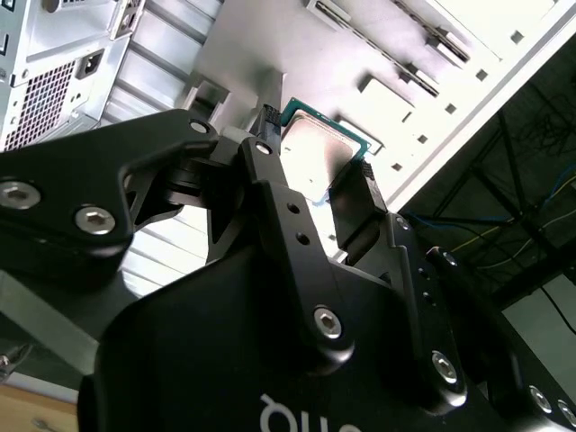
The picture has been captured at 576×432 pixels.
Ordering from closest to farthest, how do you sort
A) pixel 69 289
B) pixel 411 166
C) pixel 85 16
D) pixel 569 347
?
1. pixel 69 289
2. pixel 85 16
3. pixel 411 166
4. pixel 569 347

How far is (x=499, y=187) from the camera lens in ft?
4.38

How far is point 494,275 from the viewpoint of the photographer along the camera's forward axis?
162.1cm

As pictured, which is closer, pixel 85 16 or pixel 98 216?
pixel 98 216

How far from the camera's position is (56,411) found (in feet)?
3.06

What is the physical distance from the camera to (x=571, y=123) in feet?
4.05

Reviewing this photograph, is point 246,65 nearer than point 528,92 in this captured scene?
Yes

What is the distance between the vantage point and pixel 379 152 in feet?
1.22

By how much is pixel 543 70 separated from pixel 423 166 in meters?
1.08

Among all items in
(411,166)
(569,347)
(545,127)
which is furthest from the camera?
(545,127)

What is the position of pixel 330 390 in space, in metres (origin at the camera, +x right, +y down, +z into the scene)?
(0.008, 0.032, 0.065)

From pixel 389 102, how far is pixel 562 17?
16.5 cm

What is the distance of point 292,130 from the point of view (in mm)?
143

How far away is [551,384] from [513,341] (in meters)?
0.01

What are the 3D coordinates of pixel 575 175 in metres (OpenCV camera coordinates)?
(1.095, -0.147, 1.333)

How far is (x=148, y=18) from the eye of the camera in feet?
1.03

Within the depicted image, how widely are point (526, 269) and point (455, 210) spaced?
51.4cm

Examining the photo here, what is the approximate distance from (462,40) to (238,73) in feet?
0.66

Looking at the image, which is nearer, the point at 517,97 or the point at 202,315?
the point at 202,315

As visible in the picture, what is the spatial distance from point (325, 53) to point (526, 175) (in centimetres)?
134.6

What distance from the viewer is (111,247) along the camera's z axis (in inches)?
2.50

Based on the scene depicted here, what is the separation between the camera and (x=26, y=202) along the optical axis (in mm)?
62

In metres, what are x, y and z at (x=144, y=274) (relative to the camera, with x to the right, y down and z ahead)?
(-0.195, 0.083, 0.489)
